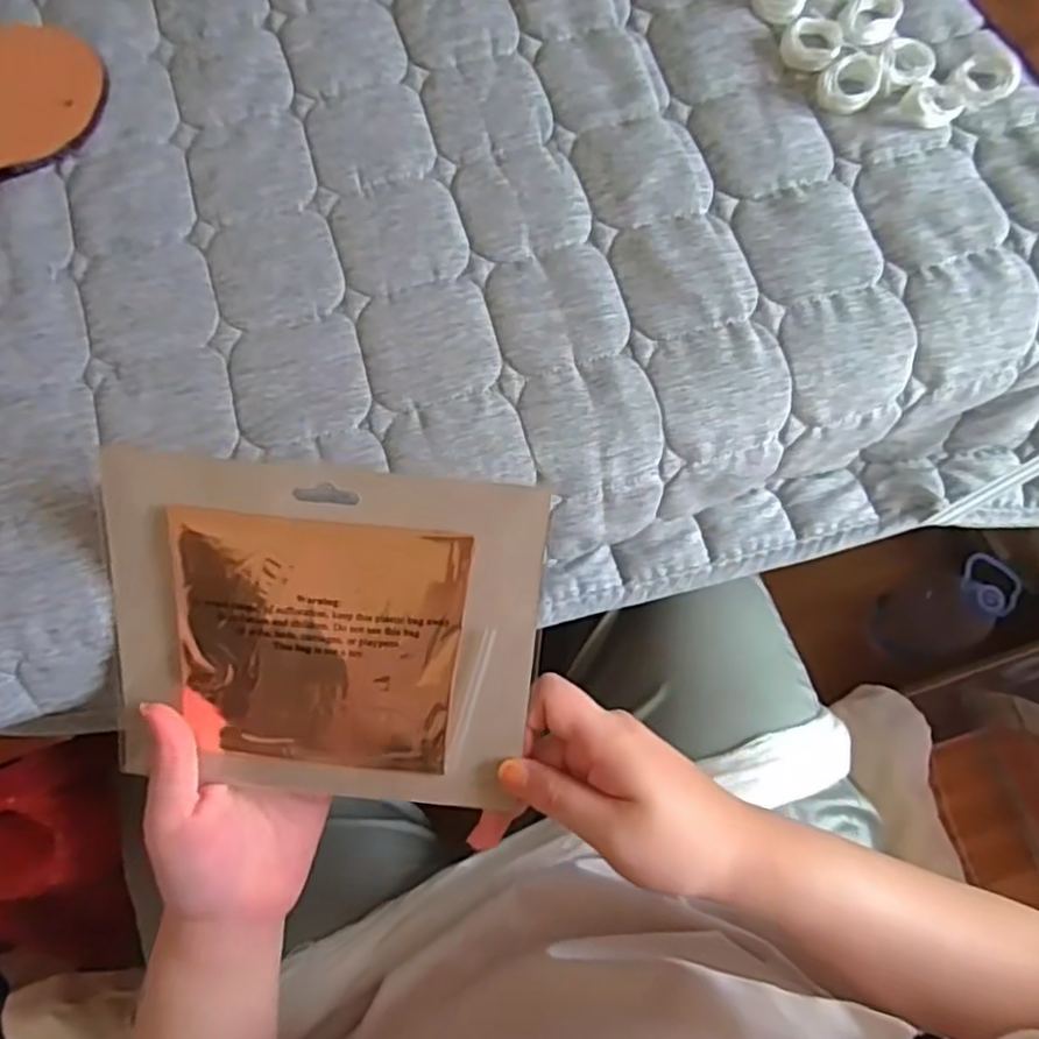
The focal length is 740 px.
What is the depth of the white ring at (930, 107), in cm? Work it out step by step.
Edge pixels: (897, 105), (965, 105)
Actual size ≈ 3.5 cm
Apparent size = 965 − 897 = 68 px
Distance from the camera = focal length × actual size / apparent size = 740 × 3.5 / 68 = 38.1 cm
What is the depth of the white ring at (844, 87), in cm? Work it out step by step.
Edge pixels: (816, 82), (881, 82)
Actual size ≈ 3.4 cm
Apparent size = 881 − 816 = 65 px
Distance from the camera = focal length × actual size / apparent size = 740 × 3.4 / 65 = 38.7 cm
